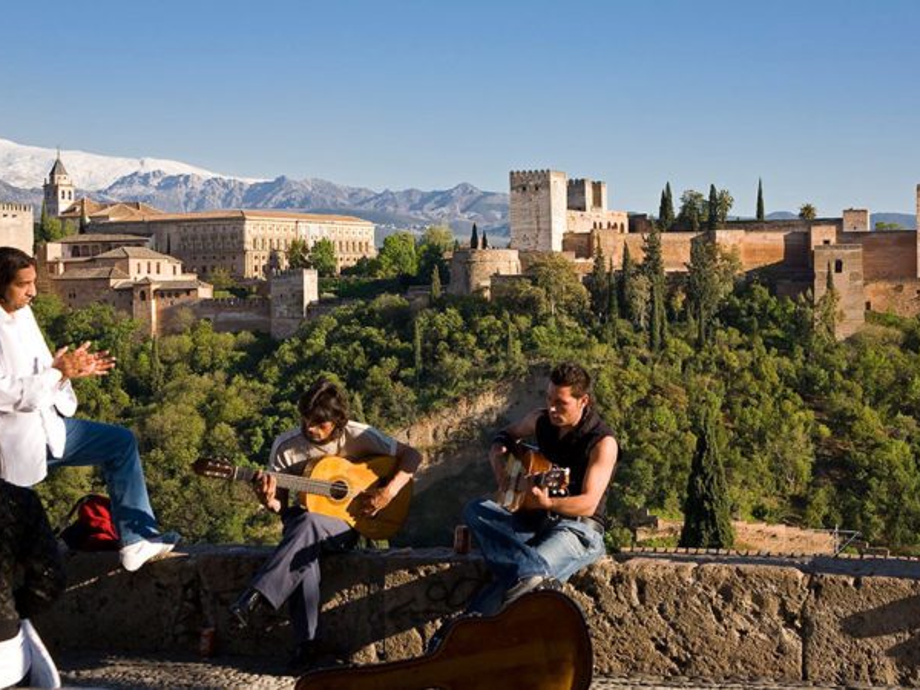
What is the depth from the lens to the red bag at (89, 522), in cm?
637.5
